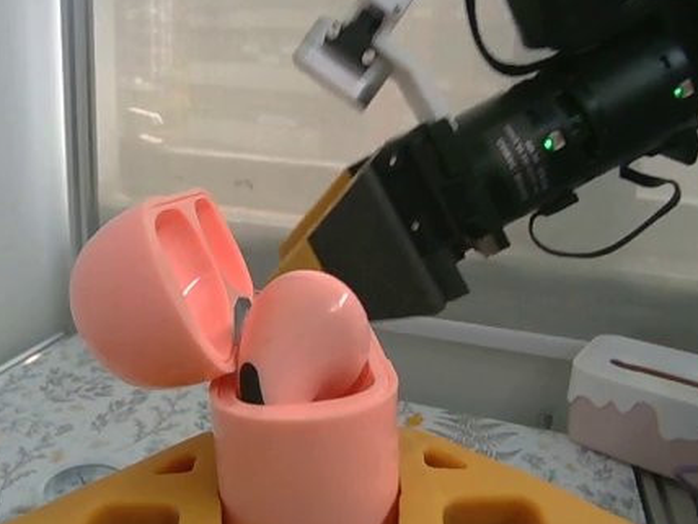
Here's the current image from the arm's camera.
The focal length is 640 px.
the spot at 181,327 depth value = 0.065m
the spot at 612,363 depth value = 0.723m
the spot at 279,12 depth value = 0.807m
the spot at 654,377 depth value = 0.679m
